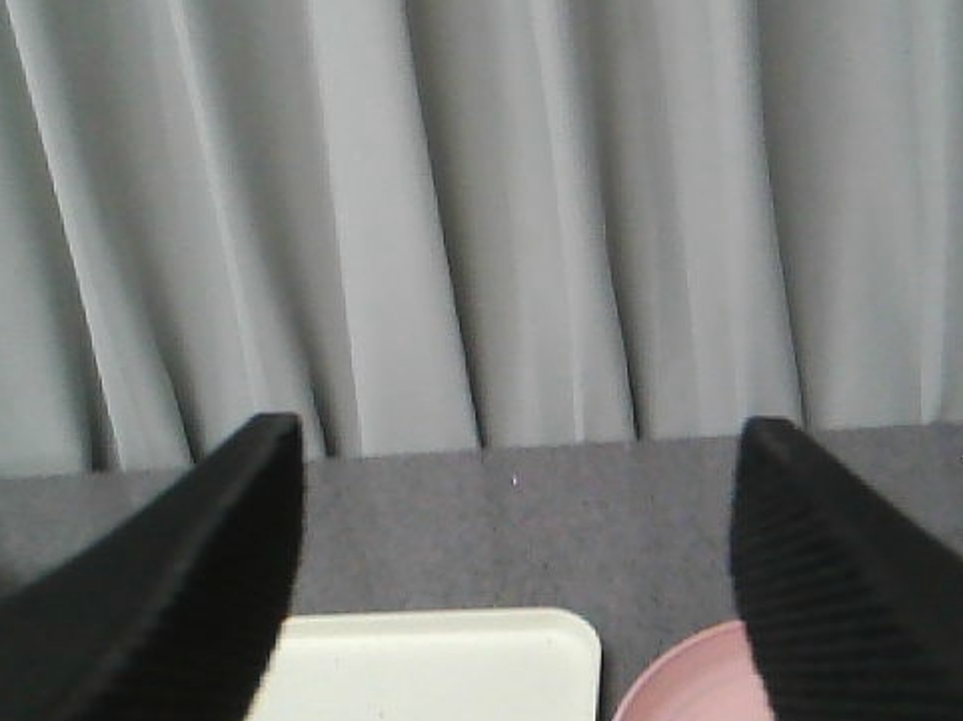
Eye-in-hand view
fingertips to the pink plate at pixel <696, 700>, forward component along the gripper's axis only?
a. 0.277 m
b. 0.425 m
a. 0.277 m
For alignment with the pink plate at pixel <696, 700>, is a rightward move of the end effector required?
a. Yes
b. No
a. Yes
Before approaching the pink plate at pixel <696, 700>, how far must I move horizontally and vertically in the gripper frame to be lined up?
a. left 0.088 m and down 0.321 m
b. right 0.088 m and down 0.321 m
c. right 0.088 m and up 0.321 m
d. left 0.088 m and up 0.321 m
b. right 0.088 m and down 0.321 m
